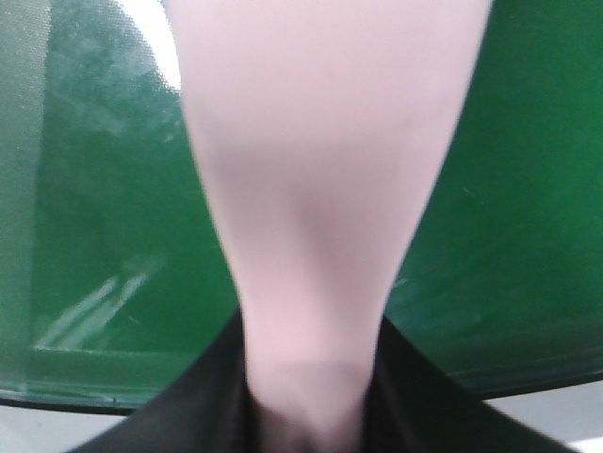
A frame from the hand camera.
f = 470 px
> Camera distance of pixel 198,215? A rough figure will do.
about 8in
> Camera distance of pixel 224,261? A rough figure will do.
about 8in
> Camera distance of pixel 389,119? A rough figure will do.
about 3in
